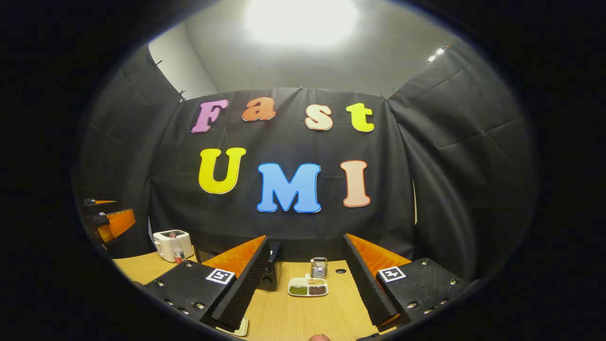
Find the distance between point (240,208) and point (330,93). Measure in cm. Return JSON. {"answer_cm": 110.4}
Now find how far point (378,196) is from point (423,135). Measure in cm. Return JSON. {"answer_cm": 53.8}
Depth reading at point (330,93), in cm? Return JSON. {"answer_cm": 101.1}
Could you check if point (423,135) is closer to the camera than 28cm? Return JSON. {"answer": false}
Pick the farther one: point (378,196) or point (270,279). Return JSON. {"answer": "point (378,196)"}
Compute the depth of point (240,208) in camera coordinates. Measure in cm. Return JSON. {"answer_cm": 76.0}
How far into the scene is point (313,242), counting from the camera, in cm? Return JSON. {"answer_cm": 72.1}
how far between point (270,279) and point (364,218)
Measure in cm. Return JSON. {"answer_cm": 59.6}
